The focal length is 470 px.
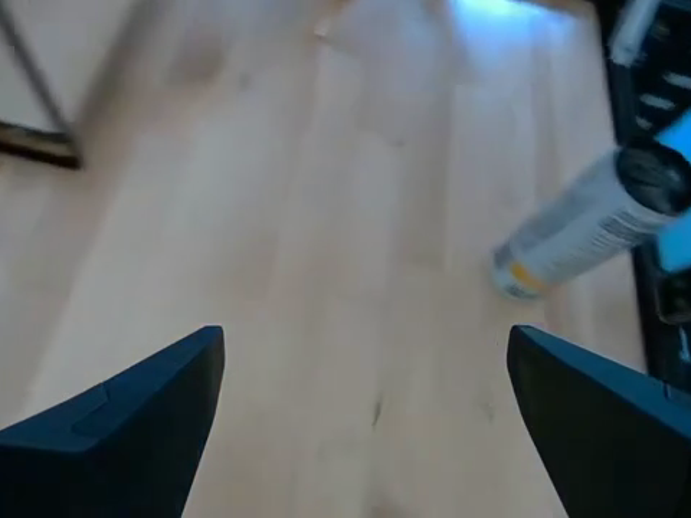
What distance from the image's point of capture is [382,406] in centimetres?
34.5

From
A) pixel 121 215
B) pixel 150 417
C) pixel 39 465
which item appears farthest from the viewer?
pixel 121 215

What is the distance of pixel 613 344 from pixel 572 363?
38.0 cm

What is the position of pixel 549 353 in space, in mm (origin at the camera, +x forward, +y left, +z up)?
(90, -39, -18)

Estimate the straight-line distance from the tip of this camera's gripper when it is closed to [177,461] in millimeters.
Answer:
47

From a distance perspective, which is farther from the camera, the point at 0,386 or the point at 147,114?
the point at 147,114

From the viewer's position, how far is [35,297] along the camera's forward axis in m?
0.32

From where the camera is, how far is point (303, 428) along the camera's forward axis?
32.6 cm

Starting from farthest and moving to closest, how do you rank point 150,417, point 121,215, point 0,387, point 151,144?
point 151,144
point 121,215
point 0,387
point 150,417

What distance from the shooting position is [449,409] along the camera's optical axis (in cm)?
35.5

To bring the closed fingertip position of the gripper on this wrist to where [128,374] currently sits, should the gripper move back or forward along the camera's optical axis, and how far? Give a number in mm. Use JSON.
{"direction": "back", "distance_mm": 33}

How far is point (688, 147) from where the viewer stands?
1.79 meters

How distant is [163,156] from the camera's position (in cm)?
39.3

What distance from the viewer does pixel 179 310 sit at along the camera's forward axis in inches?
13.46

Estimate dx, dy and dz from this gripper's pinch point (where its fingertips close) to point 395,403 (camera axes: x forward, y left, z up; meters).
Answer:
(0.238, -0.033, -0.087)

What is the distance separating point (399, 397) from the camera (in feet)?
1.15

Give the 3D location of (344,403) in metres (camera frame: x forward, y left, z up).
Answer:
(0.340, 0.001, -0.106)

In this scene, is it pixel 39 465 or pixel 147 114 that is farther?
pixel 147 114

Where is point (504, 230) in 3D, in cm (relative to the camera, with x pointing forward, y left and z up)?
(43.5, -14.5, 2.6)

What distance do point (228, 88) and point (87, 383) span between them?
0.29m

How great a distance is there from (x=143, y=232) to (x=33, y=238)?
0.08m

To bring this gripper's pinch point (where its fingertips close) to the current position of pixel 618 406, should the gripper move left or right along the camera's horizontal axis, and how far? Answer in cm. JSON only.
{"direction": "right", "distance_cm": 3.8}

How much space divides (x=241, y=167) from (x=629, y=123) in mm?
433

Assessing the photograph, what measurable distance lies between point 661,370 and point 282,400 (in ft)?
1.05

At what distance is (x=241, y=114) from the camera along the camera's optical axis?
428mm

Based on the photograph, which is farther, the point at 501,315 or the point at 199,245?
the point at 501,315

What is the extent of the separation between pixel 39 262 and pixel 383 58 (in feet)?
1.25
